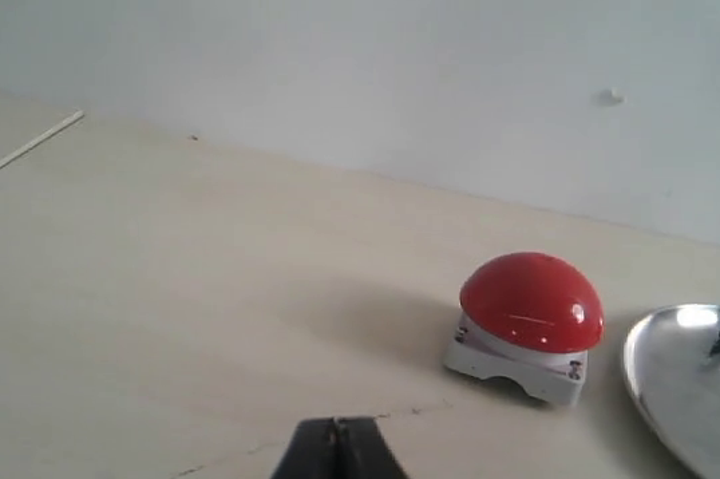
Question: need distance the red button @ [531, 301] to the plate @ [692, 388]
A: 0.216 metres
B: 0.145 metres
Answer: B

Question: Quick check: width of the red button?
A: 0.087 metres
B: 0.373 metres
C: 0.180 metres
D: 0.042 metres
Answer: A

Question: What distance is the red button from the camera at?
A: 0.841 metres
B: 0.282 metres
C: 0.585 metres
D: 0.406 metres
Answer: D

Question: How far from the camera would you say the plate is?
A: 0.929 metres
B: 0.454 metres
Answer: B

